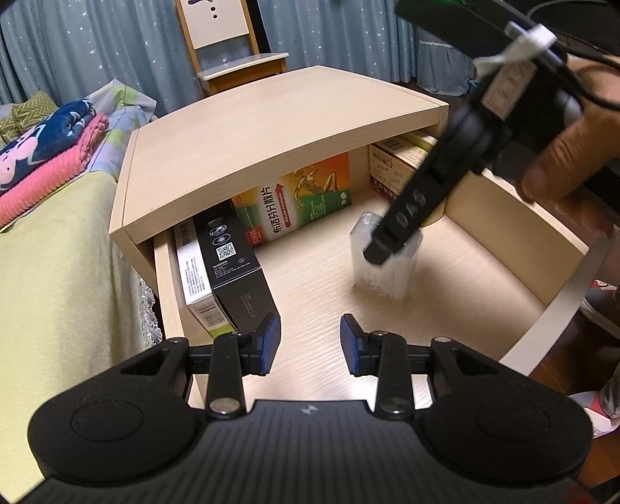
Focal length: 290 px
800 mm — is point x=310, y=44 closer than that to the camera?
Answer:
no
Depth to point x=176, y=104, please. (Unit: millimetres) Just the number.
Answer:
1336
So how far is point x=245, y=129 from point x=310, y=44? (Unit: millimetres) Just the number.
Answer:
1565
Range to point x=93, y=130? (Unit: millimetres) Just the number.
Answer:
645
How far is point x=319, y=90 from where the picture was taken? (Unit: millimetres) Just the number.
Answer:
364
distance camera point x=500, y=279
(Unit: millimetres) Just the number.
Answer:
261
